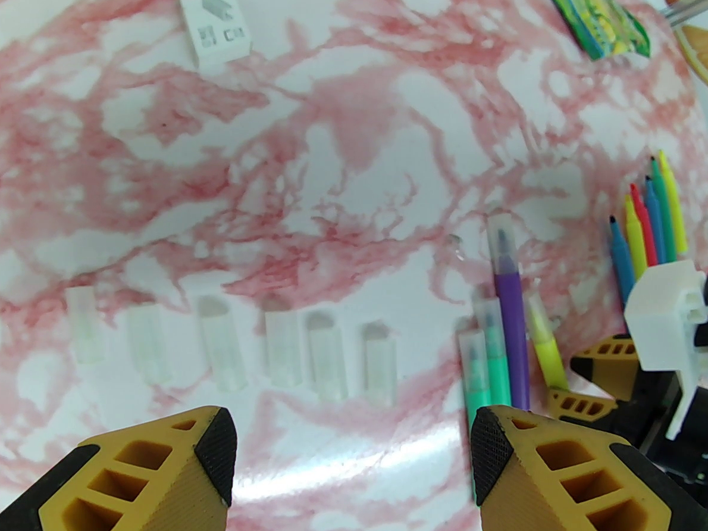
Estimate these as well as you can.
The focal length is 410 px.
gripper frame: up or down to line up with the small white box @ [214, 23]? up
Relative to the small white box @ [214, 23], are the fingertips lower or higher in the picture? lower
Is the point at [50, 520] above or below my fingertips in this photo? below
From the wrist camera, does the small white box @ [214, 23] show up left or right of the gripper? left
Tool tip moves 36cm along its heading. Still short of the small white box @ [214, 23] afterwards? no
